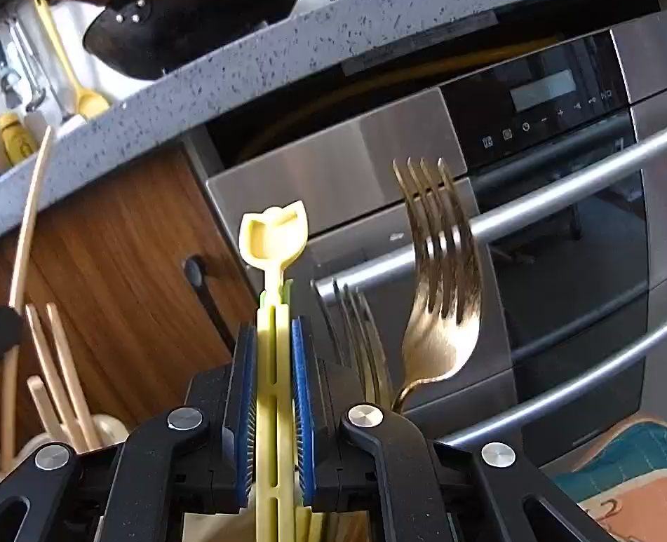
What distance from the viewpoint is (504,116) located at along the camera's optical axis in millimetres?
319

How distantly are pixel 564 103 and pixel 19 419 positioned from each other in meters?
0.684

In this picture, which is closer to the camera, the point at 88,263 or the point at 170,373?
the point at 88,263

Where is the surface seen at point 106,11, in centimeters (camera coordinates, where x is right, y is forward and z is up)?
(-26.2, 39.2, 30.6)

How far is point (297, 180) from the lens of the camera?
32.7cm

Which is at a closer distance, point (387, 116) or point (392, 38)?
point (392, 38)

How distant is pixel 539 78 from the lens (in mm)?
308

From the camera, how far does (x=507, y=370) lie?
41.9cm

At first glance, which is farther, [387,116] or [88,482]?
[387,116]

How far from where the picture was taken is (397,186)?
1.094 ft

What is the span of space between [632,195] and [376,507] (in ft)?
1.391

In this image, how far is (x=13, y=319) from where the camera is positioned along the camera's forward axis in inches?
5.45

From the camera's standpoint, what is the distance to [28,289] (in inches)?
13.62

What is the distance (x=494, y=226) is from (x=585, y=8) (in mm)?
273

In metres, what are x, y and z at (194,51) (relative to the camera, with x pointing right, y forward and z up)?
(-0.174, 0.485, 0.282)

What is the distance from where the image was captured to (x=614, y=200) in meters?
0.354

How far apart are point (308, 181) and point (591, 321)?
13.30 inches
